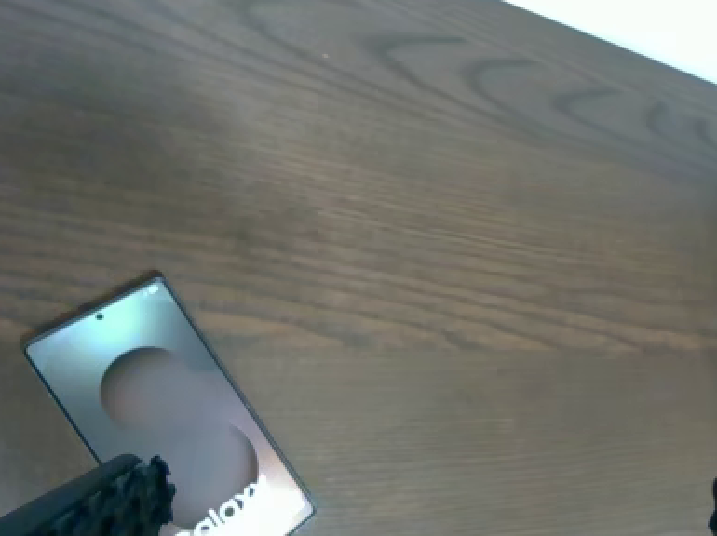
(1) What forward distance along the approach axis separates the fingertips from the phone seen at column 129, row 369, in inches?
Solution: 7.6 inches
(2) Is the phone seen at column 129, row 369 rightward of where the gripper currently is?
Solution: No
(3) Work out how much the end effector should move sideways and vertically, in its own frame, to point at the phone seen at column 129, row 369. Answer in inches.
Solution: Left: 6.5 inches and down: 4.4 inches
